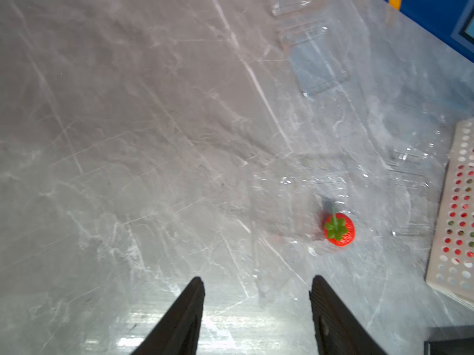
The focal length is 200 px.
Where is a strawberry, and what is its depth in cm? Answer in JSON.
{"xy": [339, 230], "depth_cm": 25.2}
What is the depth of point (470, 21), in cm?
39.4
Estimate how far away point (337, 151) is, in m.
0.30
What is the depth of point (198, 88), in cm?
24.4
